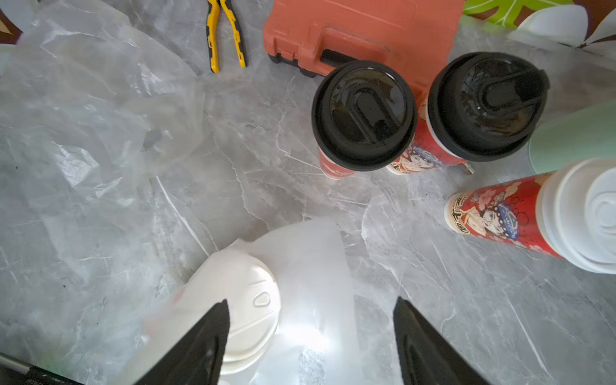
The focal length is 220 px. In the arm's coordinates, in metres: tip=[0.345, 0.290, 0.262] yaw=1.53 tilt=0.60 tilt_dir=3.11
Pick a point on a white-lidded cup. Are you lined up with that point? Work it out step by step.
White-lidded cup: at (500, 212)
Spot straight below the gripper: (309, 248)
Offset right in the picture ≈ 0.207 m
Offset up in the picture ≈ 0.050 m
Picture right, in the arm's axes = (cos(yaw), sin(yaw)) = (cos(1.53), sin(1.53)) = (0.041, 0.999)
Picture up, in the arm's axes = (-sin(yaw), cos(yaw)) = (-0.999, 0.041)
Move = offset right * picture right + offset up * picture up = 0.207 * (0.041, 0.999) + 0.050 * (-0.999, 0.041) = (-0.041, 0.209) m
Goal = tip + move = (0.345, 0.290) + (-0.041, 0.209) = (0.304, 0.499) m
Length of the move = sqrt((-0.041)^2 + 0.209^2) = 0.213 m
Lined up (within 0.02 m)? 0.213 >= 0.02, so no
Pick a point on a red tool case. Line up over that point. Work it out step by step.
Red tool case: at (359, 29)
Spot straight below the gripper: (309, 248)
Offset right in the picture ≈ 0.070 m
Offset up in the picture ≈ 0.294 m
Picture right, in the arm's axes = (cos(yaw), sin(yaw)) = (cos(1.53), sin(1.53)) = (0.041, 0.999)
Picture up, in the arm's axes = (-sin(yaw), cos(yaw)) = (-0.999, 0.041)
Move = offset right * picture right + offset up * picture up = 0.070 * (0.041, 0.999) + 0.294 * (-0.999, 0.041) = (-0.291, 0.082) m
Goal = tip + move = (0.345, 0.290) + (-0.291, 0.082) = (0.054, 0.372) m
Length of the move = sqrt((-0.291)^2 + 0.082^2) = 0.302 m
Lined up before the move (within 0.02 m)? 0.302 >= 0.02, so no
